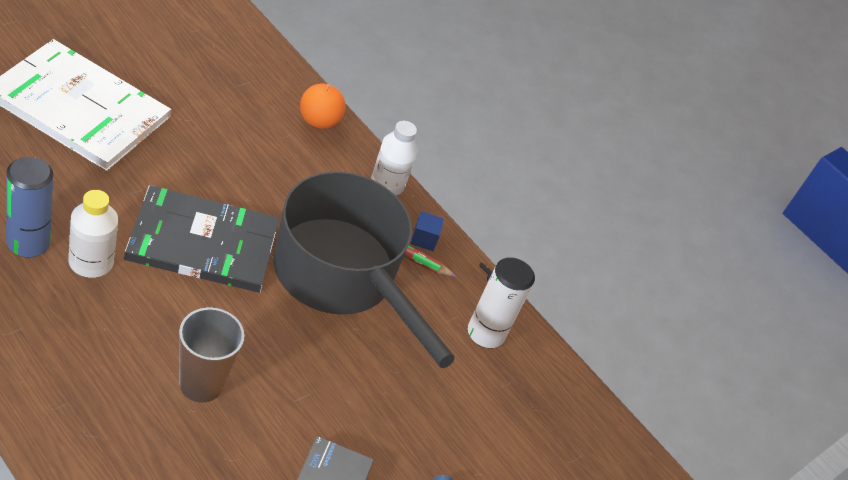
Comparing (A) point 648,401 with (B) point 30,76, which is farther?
(A) point 648,401

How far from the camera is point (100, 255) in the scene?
150.4 cm

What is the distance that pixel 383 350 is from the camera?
157.3 cm

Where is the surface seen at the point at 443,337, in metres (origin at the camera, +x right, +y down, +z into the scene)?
(0.026, 0.129, 1.612)

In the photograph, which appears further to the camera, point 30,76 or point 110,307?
point 30,76

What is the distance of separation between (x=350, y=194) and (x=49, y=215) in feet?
1.30

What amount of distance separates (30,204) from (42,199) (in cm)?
1.5

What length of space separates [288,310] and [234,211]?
165mm

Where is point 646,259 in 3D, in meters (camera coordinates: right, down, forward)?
(0.561, 0.049, 3.069)

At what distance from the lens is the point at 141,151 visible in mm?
1691

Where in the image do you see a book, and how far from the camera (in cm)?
(80, 104), 169.6 cm

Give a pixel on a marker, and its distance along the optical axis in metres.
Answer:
(427, 262), 1.671 metres

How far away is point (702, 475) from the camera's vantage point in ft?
8.77

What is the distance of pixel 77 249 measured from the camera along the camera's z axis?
1497 millimetres

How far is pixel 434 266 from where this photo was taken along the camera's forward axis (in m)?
1.67

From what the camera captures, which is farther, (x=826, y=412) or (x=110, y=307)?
(x=826, y=412)

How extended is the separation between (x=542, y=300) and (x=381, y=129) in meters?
0.63

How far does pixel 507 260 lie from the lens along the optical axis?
5.072 feet

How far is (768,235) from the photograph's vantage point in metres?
3.25
